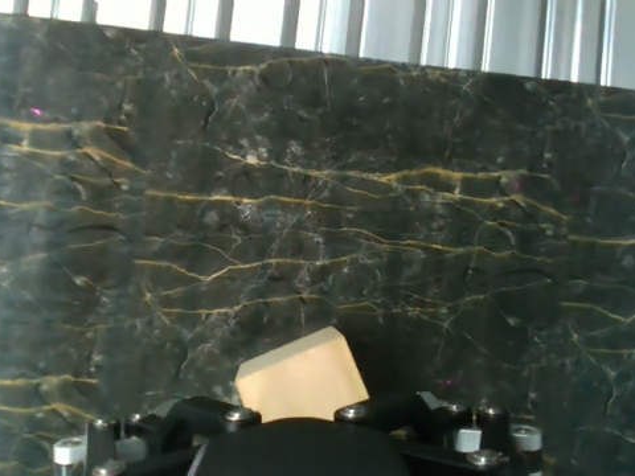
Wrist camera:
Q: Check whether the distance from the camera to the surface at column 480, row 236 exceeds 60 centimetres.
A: nope
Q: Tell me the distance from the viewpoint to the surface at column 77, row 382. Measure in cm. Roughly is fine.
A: 34 centimetres
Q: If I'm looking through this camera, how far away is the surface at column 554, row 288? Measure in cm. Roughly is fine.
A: 37 centimetres
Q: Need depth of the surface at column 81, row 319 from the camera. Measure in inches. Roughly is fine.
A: 13 inches
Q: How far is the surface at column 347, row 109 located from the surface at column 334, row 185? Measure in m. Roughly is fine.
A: 0.05 metres
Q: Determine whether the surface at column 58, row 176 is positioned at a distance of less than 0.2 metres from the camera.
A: nope
